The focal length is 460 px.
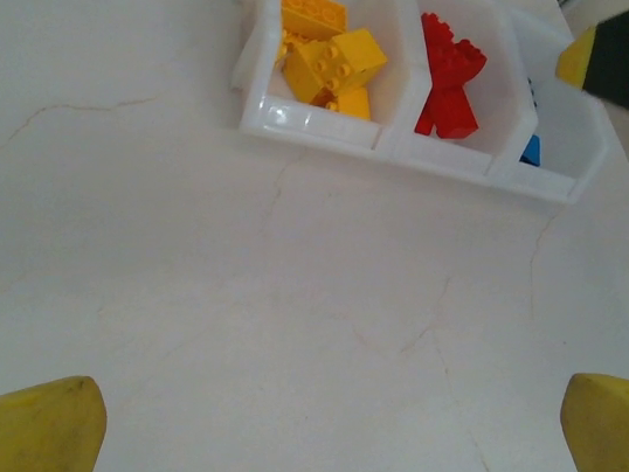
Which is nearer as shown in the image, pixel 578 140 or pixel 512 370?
pixel 512 370

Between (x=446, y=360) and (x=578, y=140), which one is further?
(x=578, y=140)

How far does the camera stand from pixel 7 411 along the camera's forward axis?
0.252 feet

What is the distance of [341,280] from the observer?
13.36 inches

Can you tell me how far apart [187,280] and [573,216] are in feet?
1.442

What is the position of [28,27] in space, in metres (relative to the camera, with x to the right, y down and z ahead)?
(-0.182, -0.133, 0.292)

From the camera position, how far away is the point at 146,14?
33.7 centimetres

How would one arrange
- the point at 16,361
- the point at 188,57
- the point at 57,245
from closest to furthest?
the point at 16,361, the point at 57,245, the point at 188,57

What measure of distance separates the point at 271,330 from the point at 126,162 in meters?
0.142

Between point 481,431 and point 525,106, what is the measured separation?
0.271 meters

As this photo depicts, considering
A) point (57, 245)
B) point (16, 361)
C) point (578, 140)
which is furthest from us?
point (578, 140)

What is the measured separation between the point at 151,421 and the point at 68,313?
7.4cm

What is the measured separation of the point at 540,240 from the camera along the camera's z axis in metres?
0.470

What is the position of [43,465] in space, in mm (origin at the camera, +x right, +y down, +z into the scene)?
(-45, 39, 78)

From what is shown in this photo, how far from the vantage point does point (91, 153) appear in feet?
0.934

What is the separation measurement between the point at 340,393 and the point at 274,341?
58 millimetres

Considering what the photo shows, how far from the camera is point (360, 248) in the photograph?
357mm

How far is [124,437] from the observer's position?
24.4 cm

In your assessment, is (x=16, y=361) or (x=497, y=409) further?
(x=497, y=409)

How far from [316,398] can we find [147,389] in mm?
105

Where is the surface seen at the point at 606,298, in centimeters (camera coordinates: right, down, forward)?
(31.8, 6.8, 49.0)

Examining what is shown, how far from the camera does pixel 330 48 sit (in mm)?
326

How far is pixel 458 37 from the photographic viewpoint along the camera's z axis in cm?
45.3
